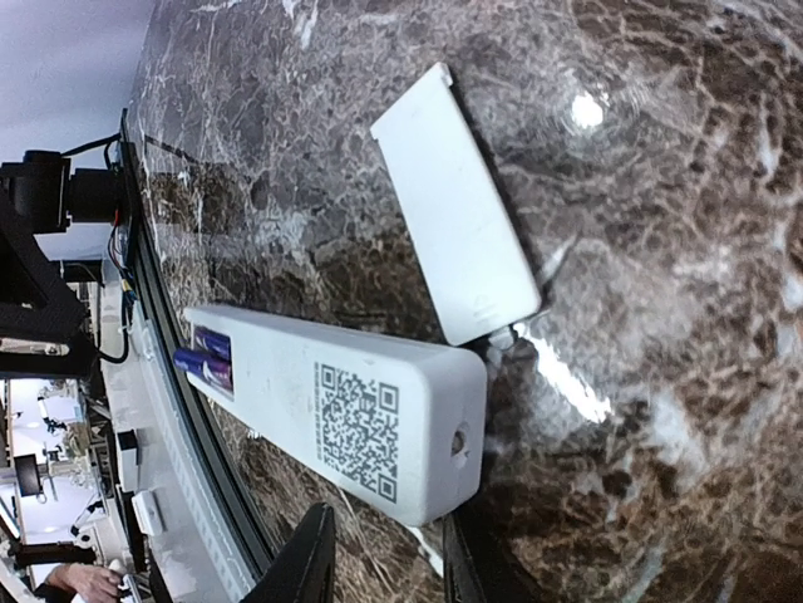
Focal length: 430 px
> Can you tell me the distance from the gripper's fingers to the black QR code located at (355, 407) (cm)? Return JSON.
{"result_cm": 3.2}
